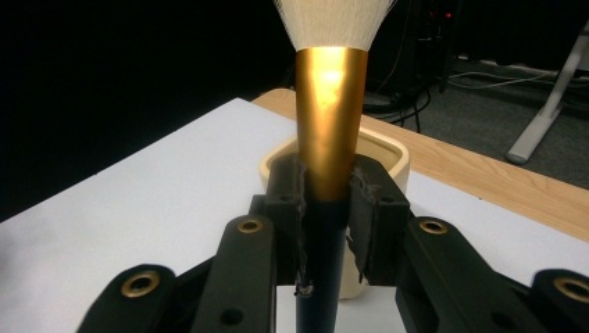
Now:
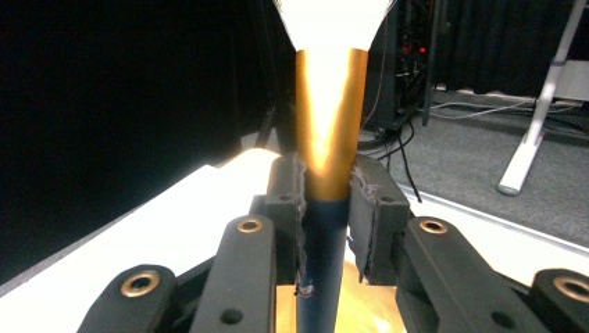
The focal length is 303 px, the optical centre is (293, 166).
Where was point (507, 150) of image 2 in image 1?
[521, 122]
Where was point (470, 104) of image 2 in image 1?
[490, 75]
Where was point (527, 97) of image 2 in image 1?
[550, 71]
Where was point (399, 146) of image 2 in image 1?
[413, 112]
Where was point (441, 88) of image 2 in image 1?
[463, 57]
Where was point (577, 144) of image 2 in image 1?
out of view
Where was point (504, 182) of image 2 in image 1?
[514, 151]
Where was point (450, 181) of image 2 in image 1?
[460, 147]
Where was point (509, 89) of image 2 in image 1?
[532, 62]
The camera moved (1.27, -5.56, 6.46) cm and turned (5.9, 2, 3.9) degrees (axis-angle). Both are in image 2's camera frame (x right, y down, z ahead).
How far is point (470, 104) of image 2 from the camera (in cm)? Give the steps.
Match in image 1: (490, 75)
Lens distortion: small
Without the rotation = (490, 75) rotated by (-5.9, -2, -3.9) degrees = (465, 98)
Parallax in y = 98 − 104 = -6 px, too small to triangulate
Estimated depth ≈ 172.7 cm
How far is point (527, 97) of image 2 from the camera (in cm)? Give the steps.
Match in image 1: (550, 71)
Lens distortion: small
Without the rotation = (550, 71) rotated by (-5.9, -2, -3.9) degrees = (520, 91)
Parallax in x = 520 − 527 = -7 px, too small to triangulate
Estimated depth ≈ 169.6 cm
